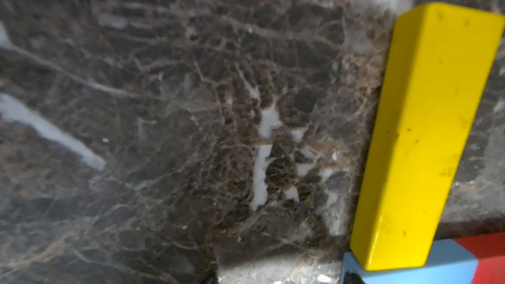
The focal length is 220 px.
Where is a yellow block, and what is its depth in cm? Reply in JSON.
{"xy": [445, 37], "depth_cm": 6.5}
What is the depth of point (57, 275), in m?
0.080
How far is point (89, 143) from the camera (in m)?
0.068
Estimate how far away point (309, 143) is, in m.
0.082
